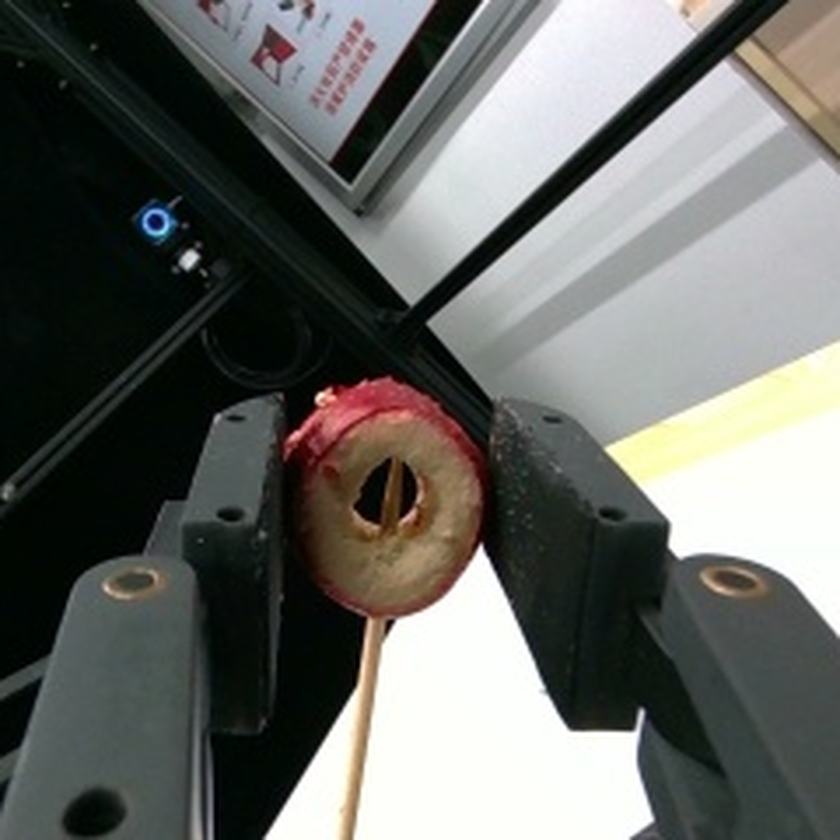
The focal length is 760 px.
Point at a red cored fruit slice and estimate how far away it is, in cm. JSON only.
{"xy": [386, 568], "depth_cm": 10.7}
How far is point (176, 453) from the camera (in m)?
1.452
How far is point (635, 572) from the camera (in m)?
0.075
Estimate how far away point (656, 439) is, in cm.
51.6
